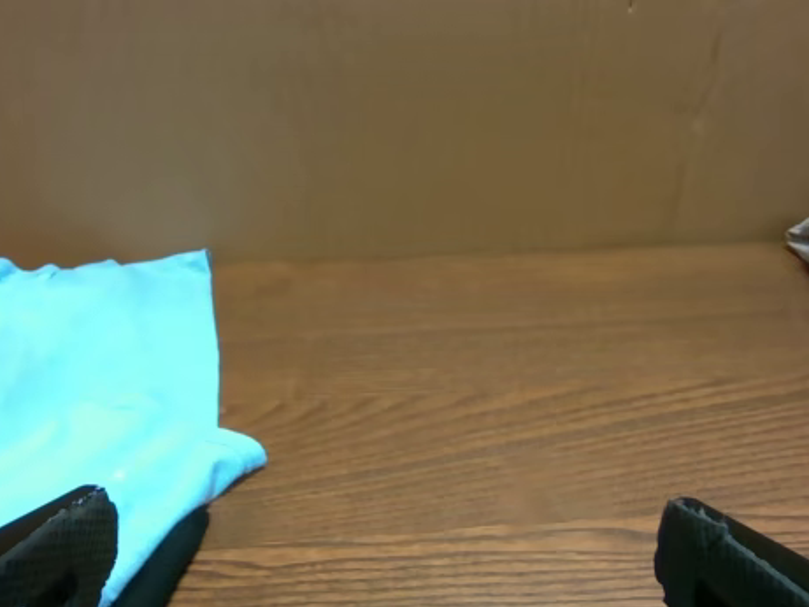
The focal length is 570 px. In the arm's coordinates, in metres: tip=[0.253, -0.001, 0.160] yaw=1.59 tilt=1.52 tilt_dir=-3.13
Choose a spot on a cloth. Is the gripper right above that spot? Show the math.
Cloth: pixel (42, 395)
Where the gripper would land: below the picture
Gap right in the picture ≈ -0.237 m
Gap up in the picture ≈ 0.250 m
Picture right, in the arm's axes = (cos(yaw), sin(yaw)) = (cos(1.59), sin(1.59)) = (-0.019, 1.000)
Picture up, in the arm's axes = (-sin(yaw), cos(yaw)) = (-1.000, -0.019)
Move = gap right × picture right + gap up × picture up = -0.237 × (-0.019, 1.000) + 0.250 × (-1.000, -0.019) = (-0.245, -0.242) m
Goal = tip + move = (0.253, -0.001) + (-0.245, -0.242) = (0.008, -0.243) m
Distance to move = √((-0.245)² + (-0.242)²) = 0.344 m
Lined up (within 0.02 m)? 0.344 ≥ 0.02, so no
